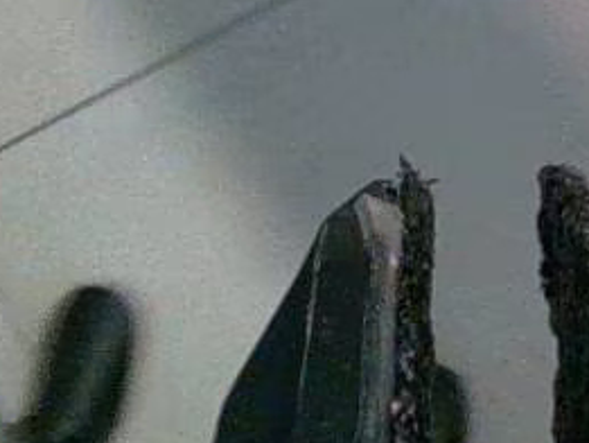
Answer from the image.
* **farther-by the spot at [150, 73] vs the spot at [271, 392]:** 63.1 cm
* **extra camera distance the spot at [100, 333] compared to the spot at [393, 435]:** 60.4 cm
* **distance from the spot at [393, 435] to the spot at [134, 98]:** 65.7 cm
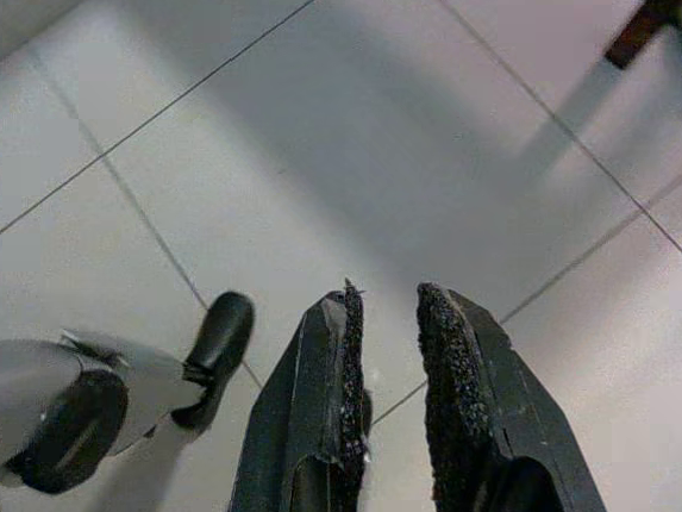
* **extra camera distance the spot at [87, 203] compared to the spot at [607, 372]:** 12.4 cm
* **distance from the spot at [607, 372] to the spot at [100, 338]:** 58.8 cm
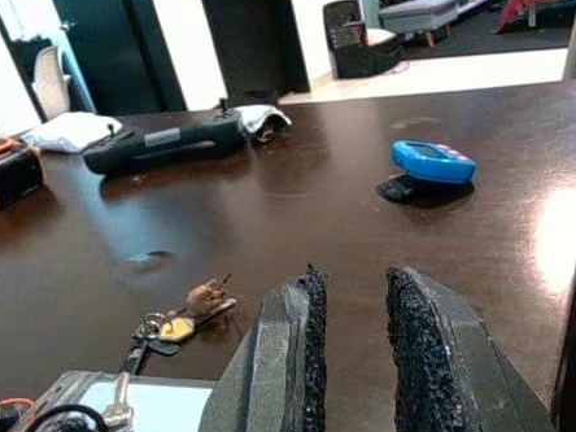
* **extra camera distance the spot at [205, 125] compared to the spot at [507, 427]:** 61.7 cm
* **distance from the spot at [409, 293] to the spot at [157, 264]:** 36.8 cm
